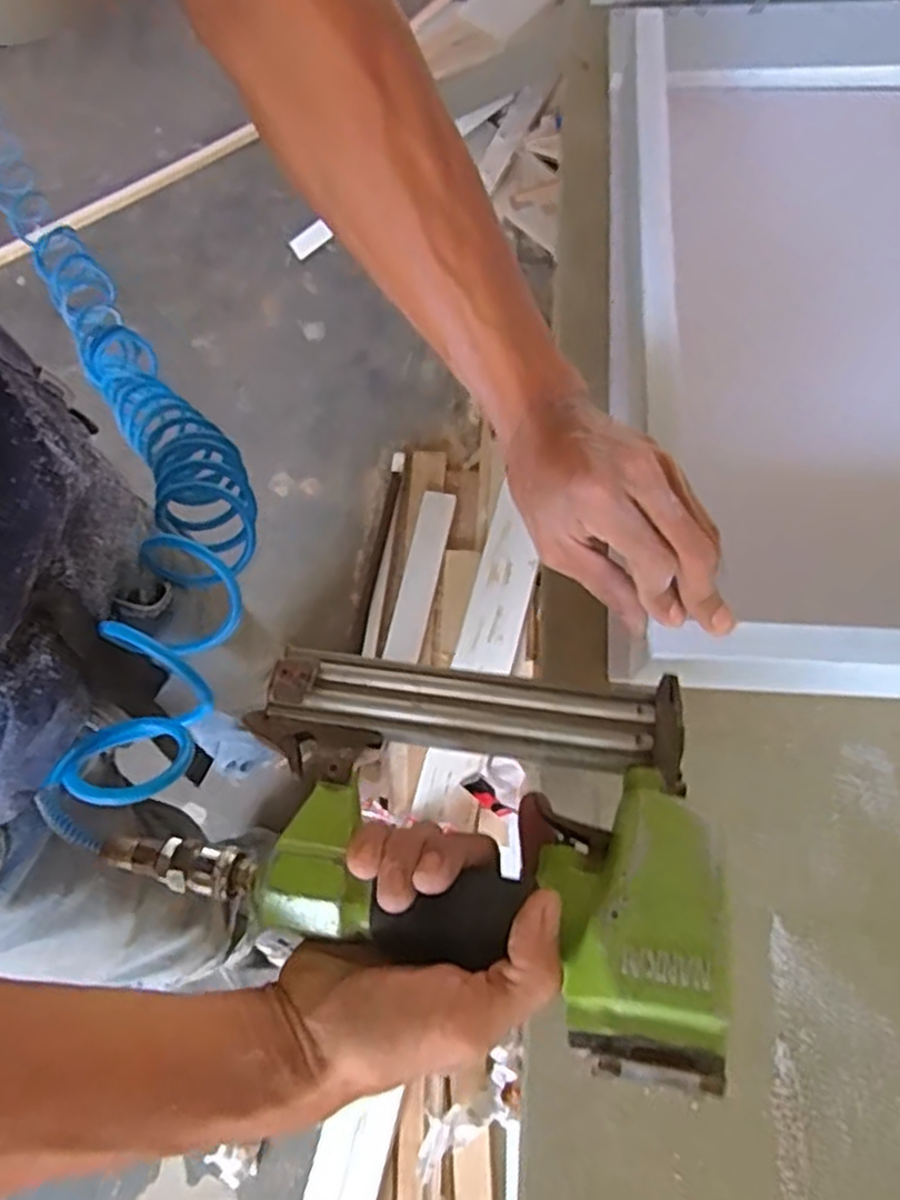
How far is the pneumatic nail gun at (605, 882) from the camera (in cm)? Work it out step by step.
Edges: (126, 846), (720, 1094)
True size ≈ 28.6 cm
Size in the image = √((720 - 126)² + (1094 - 846)²) = 644 px
Focal length ≈ 780 px
Depth = focal length × true size / size in the image = 780 × 28.6 / 644 = 34.6 cm
